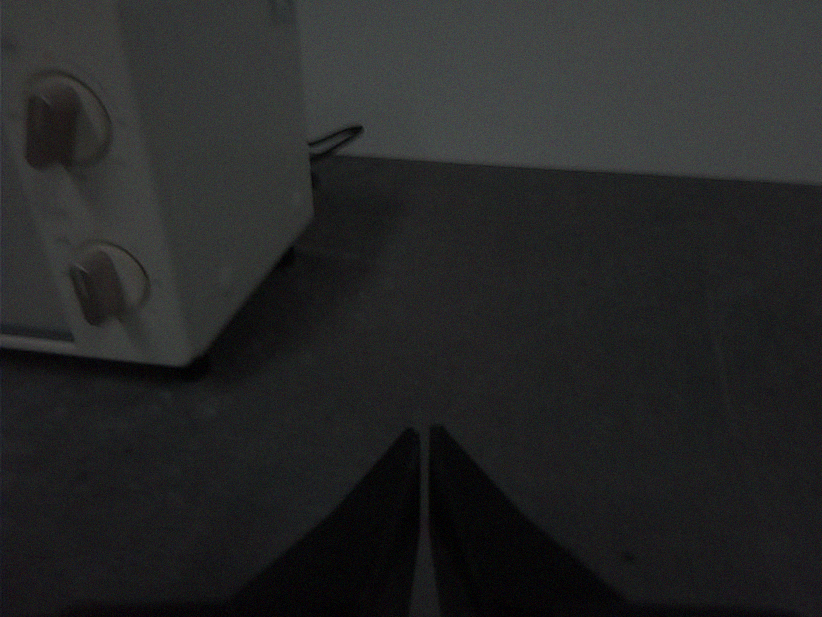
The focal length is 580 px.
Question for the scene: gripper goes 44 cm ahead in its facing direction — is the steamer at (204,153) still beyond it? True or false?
false
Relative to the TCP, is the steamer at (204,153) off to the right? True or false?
false
